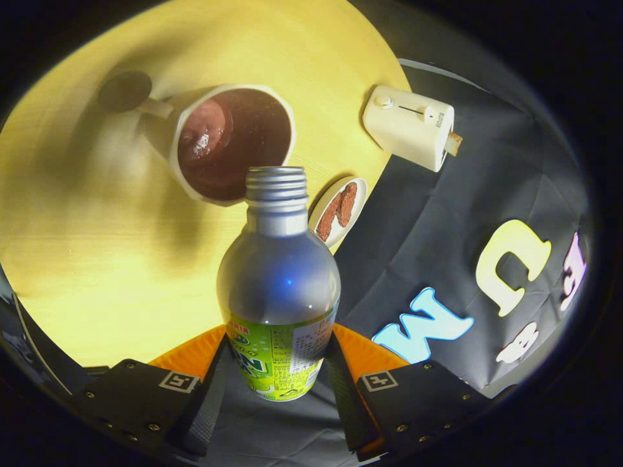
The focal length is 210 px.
the white ceramic cup at (228, 143) camera depth (mm):
172
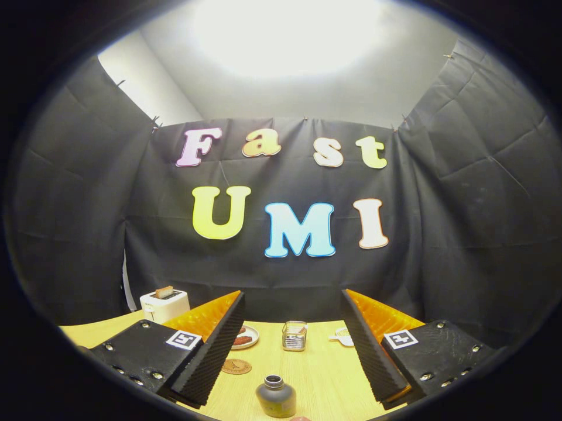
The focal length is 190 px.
the white cup at (343, 336) camera depth (mm):
508
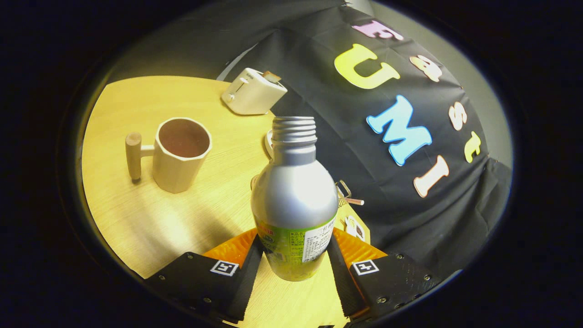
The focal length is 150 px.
the spot at pixel (308, 90) camera depth (mm):
696
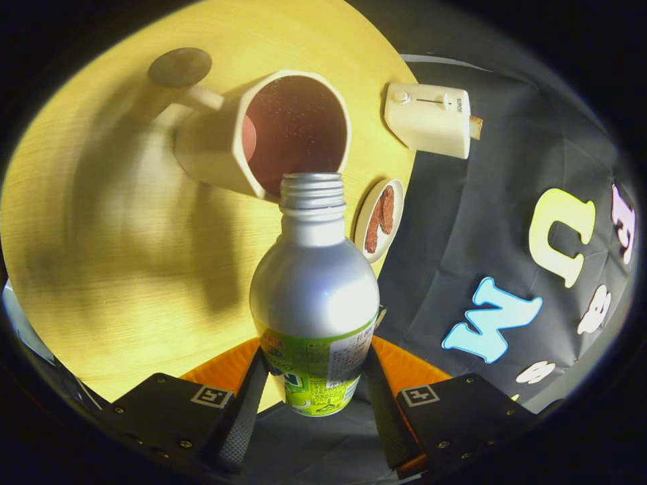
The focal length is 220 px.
the cream cup at (277, 131) camera depth (mm):
165
